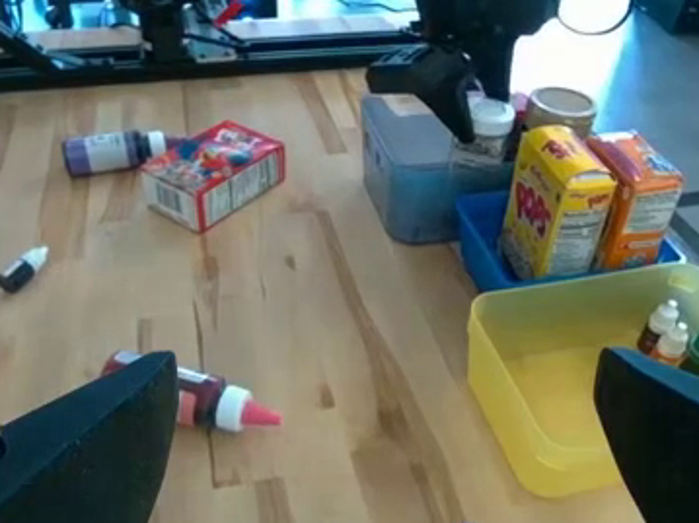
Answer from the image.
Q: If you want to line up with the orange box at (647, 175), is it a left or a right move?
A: right
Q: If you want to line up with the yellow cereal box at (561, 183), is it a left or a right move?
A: right
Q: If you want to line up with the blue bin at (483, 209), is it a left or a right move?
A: right
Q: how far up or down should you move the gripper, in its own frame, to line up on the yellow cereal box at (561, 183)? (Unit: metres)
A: 0.036 m down
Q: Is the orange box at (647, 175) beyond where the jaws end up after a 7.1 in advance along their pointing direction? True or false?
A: true
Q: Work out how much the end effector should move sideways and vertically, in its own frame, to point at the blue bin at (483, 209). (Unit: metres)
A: 0.107 m right / 0.077 m down
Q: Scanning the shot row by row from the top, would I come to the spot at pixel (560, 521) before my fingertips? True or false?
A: false
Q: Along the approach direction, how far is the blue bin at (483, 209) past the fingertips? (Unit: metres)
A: 0.417 m
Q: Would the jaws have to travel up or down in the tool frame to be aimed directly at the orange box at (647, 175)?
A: down
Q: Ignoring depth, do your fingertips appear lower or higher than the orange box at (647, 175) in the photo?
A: lower
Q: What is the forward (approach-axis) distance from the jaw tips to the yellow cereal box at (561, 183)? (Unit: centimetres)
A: 32.8 cm
